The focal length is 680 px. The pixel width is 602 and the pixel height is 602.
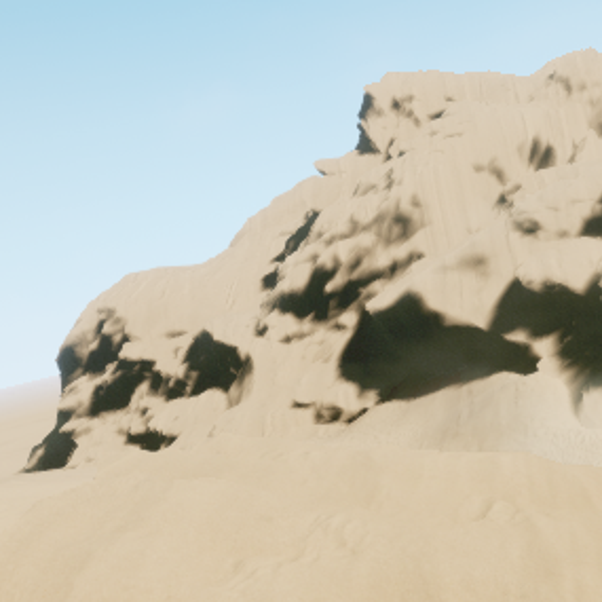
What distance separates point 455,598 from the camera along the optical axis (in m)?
5.44

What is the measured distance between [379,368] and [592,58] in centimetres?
3001

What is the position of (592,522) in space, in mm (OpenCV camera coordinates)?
(3383, 2572, 7151)

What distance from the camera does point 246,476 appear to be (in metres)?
8.37

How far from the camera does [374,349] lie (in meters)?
43.7

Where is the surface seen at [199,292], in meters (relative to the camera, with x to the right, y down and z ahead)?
(-8.51, -0.33, 63.71)

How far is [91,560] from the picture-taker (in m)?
6.08

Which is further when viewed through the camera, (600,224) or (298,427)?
(298,427)

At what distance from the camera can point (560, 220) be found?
113ft

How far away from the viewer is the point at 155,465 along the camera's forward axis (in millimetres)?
8328

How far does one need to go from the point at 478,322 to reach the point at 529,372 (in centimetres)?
434

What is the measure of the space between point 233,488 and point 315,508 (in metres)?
0.90

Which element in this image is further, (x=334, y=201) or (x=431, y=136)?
(x=334, y=201)

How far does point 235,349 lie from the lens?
169 feet

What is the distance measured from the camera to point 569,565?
592cm

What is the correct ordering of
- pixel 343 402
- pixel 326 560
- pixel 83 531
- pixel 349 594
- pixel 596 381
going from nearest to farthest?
pixel 349 594 → pixel 326 560 → pixel 83 531 → pixel 596 381 → pixel 343 402

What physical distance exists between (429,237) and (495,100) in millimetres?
17295

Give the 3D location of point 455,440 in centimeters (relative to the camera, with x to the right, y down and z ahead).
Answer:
(641, 580, 2691)

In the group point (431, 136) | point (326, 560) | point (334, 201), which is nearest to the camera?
point (326, 560)

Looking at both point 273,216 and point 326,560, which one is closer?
point 326,560

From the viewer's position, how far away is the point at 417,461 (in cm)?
896

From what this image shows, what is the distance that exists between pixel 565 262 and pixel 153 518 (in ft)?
91.0

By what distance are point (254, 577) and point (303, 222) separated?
199 feet
